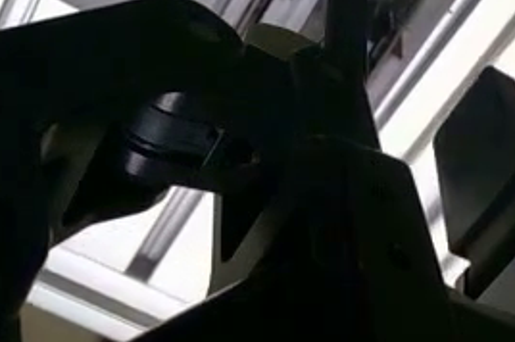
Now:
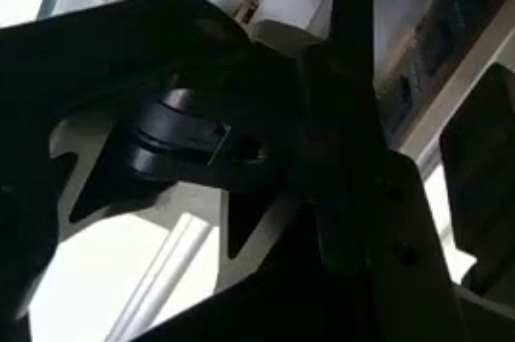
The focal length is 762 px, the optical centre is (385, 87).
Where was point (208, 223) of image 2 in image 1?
hidden
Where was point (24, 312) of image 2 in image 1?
on the gripper
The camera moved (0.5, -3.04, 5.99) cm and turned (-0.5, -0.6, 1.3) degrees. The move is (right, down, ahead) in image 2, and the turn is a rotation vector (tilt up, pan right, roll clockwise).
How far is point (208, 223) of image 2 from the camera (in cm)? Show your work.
In image 1: hidden, so can't triangulate
Estimated depth ~ 19.8 cm
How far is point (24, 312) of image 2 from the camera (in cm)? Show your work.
In image 1: it moves with the camera, so can't triangulate
Estimated depth ~ 6.9 cm
